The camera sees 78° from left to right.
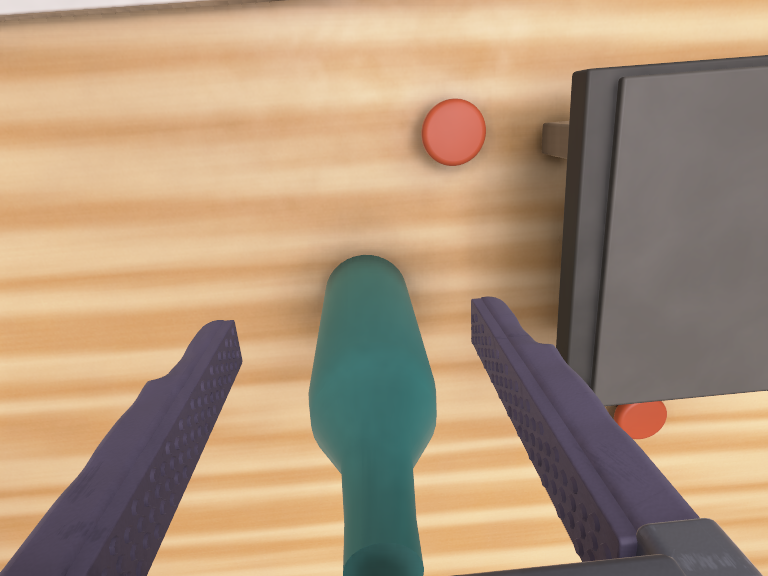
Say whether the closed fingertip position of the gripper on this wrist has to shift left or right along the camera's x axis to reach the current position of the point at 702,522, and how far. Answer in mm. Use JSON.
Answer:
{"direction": "right", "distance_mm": 58}

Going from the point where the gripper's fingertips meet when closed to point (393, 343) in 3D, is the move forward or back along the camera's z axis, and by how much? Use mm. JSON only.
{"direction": "forward", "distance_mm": 68}

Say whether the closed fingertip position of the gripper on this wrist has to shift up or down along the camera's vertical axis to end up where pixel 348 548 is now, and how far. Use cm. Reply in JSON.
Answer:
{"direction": "down", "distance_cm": 6.9}

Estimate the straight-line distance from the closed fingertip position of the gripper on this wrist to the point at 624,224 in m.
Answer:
0.173

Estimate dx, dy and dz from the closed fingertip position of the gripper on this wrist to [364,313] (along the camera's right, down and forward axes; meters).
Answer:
(-0.001, -0.001, 0.099)

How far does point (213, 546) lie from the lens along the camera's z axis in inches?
18.49

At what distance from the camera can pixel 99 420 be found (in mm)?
413

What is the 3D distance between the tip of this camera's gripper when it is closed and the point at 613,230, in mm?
168

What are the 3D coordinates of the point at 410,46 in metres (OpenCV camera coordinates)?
(0.018, -0.165, 0.326)

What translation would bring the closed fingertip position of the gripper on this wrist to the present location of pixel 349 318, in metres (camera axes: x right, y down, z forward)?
(-0.009, 0.002, 0.098)

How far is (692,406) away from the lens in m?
0.444

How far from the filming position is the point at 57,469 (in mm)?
428

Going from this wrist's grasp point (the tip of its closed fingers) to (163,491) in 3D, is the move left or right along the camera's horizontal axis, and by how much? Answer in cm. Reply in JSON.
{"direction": "left", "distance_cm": 3.6}

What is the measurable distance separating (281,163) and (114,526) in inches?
11.73

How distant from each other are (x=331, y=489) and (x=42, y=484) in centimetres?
26.1

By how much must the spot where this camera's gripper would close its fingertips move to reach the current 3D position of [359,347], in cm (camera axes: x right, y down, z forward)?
(-0.2, 1.4, 6.3)

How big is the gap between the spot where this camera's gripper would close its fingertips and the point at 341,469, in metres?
0.065

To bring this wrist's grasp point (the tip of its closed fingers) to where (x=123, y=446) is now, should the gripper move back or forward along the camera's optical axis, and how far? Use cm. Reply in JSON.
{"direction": "back", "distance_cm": 6.7}

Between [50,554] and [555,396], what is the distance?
0.098 m

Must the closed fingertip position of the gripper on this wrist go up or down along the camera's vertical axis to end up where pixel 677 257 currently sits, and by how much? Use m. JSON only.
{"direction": "up", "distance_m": 0.032}
